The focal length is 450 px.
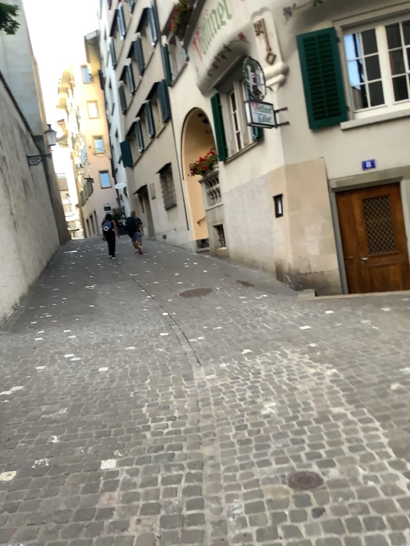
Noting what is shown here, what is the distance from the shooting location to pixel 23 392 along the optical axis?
13.5ft

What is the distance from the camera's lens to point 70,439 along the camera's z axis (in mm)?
3039

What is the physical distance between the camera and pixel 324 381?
355 centimetres

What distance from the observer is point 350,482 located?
2170 millimetres

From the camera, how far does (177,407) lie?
11.3 ft

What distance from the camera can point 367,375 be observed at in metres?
3.57

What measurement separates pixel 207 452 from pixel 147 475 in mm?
382

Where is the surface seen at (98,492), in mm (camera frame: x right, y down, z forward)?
(-557, 1189, 2385)

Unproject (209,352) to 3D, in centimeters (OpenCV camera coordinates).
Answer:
(6, 90, 481)

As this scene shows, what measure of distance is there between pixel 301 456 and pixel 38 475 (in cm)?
149

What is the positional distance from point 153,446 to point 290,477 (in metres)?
0.95

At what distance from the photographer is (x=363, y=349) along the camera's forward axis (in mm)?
4277

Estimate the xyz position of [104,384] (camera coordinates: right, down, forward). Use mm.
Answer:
(-917, 1080, 4184)

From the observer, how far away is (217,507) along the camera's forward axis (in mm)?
2176

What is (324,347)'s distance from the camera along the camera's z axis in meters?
4.48

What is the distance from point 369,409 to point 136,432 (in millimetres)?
1542
